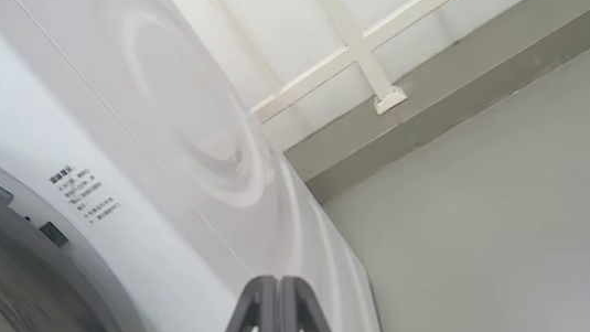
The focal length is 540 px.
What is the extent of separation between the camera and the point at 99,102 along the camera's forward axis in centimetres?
38.8

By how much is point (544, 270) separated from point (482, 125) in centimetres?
40.8

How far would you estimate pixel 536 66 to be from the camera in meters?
1.045

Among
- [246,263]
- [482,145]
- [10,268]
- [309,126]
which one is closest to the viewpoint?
[10,268]

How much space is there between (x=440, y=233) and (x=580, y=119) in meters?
0.286

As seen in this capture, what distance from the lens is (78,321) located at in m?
0.369

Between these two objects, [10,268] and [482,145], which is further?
[482,145]

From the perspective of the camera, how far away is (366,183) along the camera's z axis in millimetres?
1124

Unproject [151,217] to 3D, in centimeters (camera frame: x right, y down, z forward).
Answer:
(-10.3, 3.7, 38.0)

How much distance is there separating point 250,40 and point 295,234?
0.655m

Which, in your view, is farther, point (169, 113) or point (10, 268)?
point (169, 113)

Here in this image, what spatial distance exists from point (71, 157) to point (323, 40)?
0.885 meters

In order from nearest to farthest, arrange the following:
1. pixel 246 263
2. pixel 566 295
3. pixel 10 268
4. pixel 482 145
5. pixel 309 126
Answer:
pixel 10 268, pixel 246 263, pixel 566 295, pixel 482 145, pixel 309 126

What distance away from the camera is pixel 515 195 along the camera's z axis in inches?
32.67

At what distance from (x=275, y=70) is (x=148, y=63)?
2.338 ft

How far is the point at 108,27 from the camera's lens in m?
0.469

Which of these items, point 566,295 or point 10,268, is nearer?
point 10,268

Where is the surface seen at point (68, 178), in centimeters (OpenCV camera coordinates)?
(-15.6, 0.8, 36.4)

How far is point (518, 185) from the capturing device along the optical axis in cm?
84.4

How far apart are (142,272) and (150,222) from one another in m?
0.045

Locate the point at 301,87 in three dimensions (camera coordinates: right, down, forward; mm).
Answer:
(13, -166, 1154)

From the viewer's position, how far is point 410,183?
1022 mm

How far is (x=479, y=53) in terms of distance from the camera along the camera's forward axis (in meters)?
1.133
